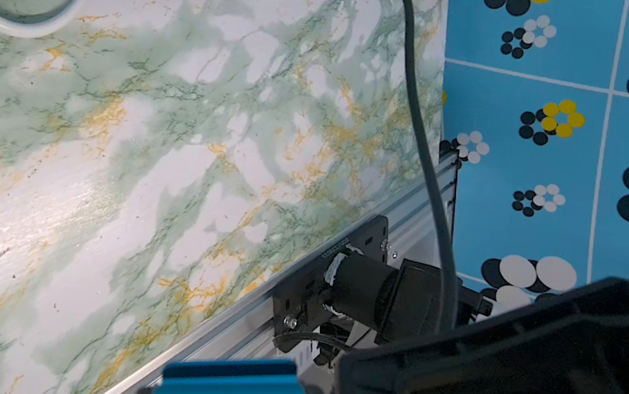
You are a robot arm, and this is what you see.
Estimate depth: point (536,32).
64.6 cm.

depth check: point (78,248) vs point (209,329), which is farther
Point (209,329).

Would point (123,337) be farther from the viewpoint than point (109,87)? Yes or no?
Yes.

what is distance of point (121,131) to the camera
28.4 cm.

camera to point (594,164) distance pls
66.3 cm.

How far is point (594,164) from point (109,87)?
61.3 cm.

